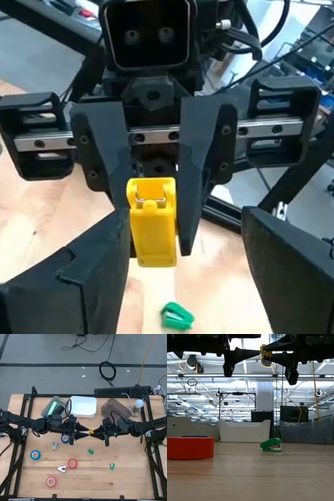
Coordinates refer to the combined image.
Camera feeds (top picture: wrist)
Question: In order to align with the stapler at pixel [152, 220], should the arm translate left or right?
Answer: left

